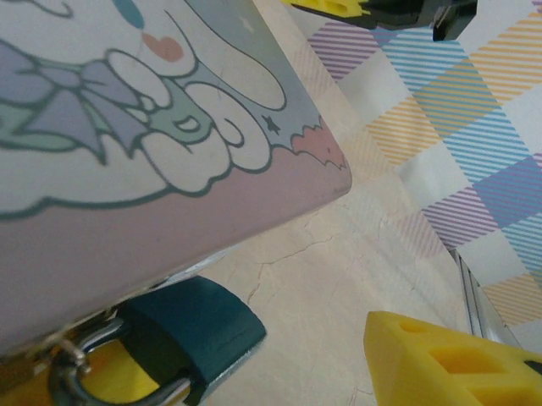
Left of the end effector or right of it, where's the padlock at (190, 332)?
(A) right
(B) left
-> (B) left
